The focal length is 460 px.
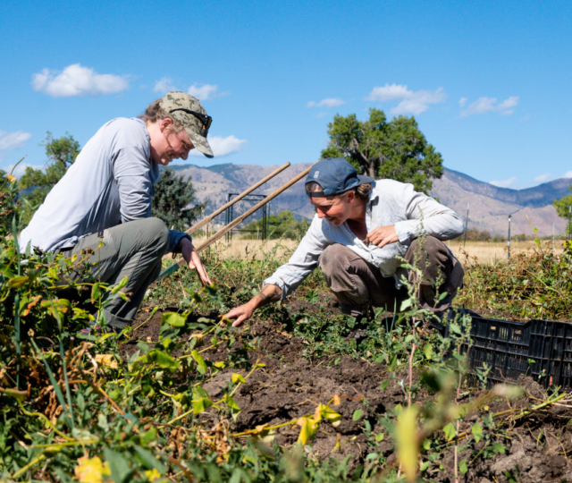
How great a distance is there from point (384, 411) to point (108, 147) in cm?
205

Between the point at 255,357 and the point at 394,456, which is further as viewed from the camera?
the point at 255,357

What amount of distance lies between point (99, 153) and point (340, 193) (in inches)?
55.3

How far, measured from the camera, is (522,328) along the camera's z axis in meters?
2.00

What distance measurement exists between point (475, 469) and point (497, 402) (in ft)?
1.30

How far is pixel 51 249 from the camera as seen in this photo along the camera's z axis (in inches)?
99.1

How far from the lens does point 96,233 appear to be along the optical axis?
272 centimetres

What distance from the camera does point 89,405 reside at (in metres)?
1.13

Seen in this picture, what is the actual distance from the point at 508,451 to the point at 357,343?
3.58 feet

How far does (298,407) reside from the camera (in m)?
1.63

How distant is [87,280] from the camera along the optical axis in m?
2.08

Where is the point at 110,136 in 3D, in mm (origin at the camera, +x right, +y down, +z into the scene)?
(-1018, -609, 2678)

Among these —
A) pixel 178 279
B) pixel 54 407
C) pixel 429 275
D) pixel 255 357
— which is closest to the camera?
pixel 54 407

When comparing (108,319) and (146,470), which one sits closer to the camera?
(146,470)

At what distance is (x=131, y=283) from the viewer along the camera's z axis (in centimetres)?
270

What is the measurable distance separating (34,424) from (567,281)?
139 inches

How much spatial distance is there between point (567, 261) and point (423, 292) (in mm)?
1305

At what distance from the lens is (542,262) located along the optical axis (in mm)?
3805

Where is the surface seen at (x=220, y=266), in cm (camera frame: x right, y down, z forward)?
(-70, 27, 494)

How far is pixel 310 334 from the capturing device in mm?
2723

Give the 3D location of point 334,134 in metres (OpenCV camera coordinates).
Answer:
(5.12, -11.23, 48.56)

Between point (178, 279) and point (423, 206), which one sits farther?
point (178, 279)

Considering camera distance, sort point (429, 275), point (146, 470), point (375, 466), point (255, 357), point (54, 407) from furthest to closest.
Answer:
1. point (429, 275)
2. point (255, 357)
3. point (375, 466)
4. point (54, 407)
5. point (146, 470)
